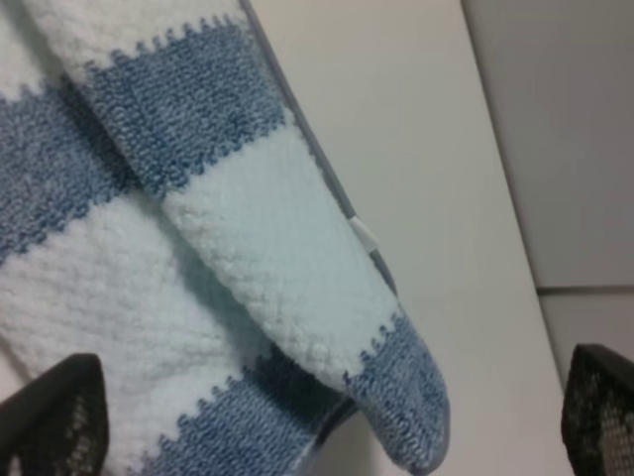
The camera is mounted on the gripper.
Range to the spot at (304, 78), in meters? 0.309 meters
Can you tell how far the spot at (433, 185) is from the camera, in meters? 0.353 meters
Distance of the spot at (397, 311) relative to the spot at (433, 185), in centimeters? 12.8 centimeters
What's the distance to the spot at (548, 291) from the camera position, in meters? 0.387 meters
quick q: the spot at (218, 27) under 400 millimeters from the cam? yes
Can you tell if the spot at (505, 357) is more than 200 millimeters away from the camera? yes
